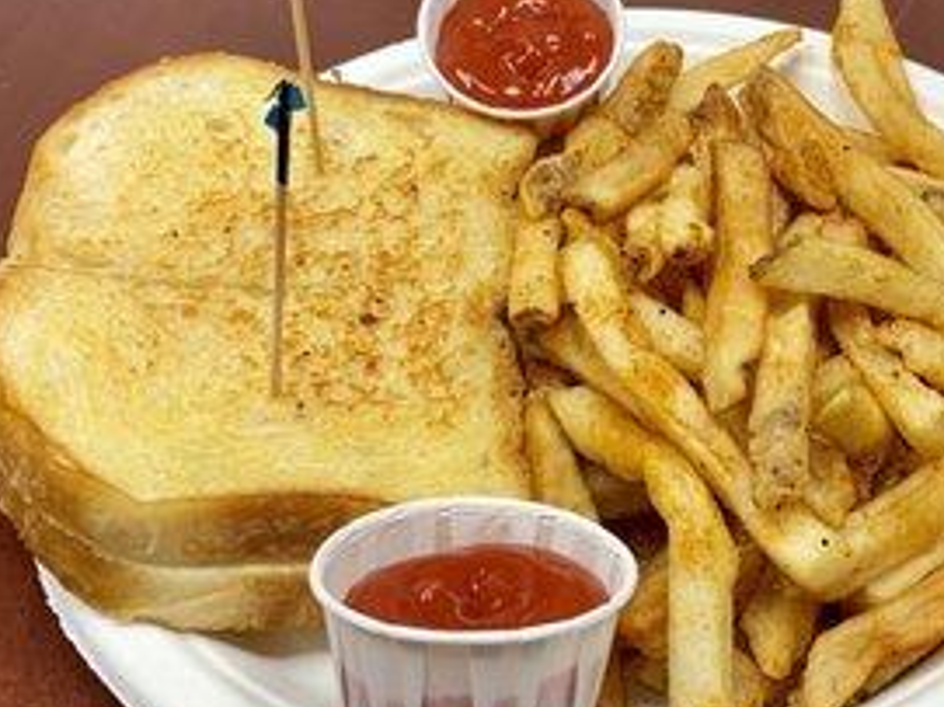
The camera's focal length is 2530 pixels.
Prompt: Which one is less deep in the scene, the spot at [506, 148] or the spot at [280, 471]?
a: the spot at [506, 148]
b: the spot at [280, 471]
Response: b

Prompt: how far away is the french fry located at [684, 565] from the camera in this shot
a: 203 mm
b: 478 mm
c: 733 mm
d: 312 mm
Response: b

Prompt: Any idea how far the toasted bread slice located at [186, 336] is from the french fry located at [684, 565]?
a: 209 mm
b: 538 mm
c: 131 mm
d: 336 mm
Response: c

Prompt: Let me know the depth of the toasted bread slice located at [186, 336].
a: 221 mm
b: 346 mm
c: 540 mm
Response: c

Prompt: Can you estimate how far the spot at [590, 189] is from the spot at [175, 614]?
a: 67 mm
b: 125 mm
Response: b

